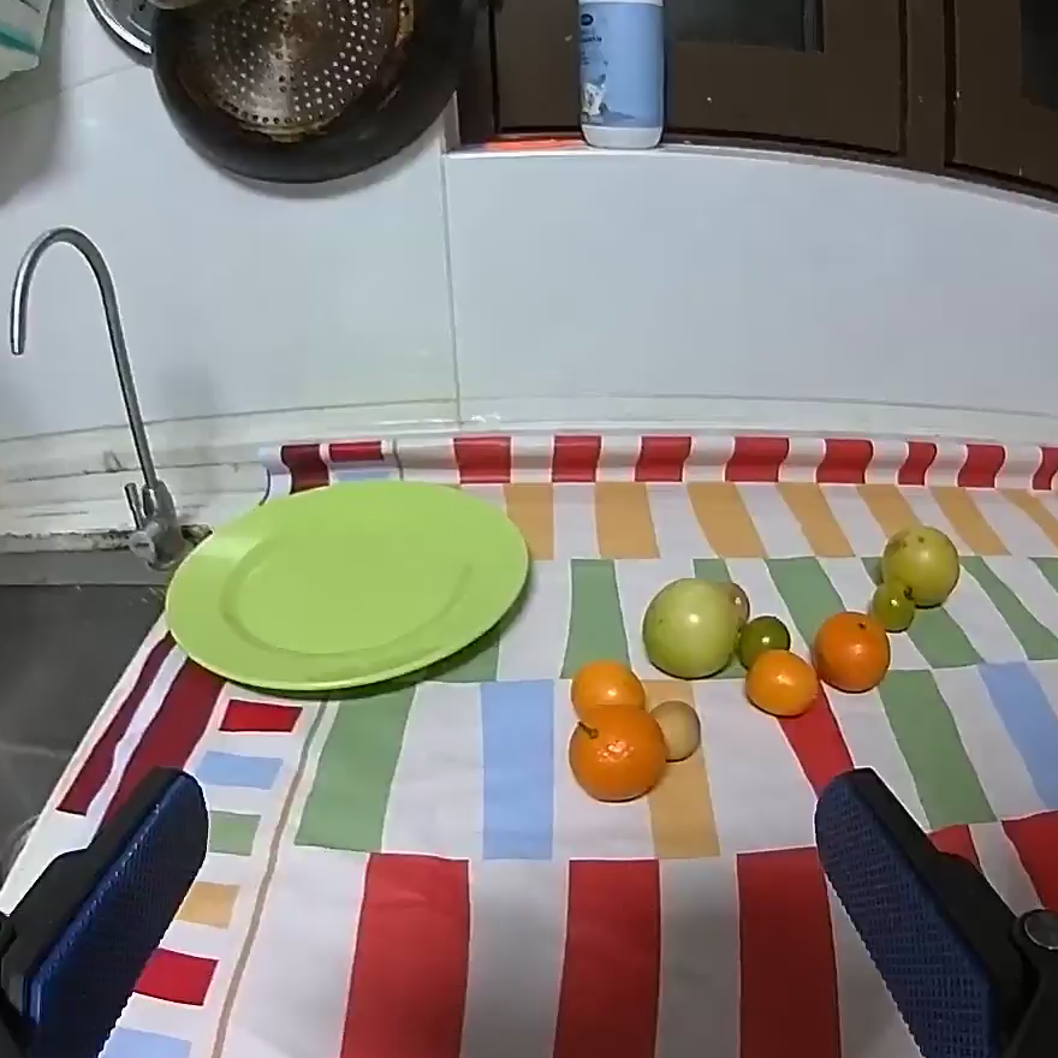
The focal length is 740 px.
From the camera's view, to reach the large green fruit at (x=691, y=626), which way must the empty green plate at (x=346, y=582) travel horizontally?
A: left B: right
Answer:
B
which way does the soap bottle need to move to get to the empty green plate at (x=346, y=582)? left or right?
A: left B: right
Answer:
A
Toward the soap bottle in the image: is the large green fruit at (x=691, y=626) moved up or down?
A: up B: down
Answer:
A
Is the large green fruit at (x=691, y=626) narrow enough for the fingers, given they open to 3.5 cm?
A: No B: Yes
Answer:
A
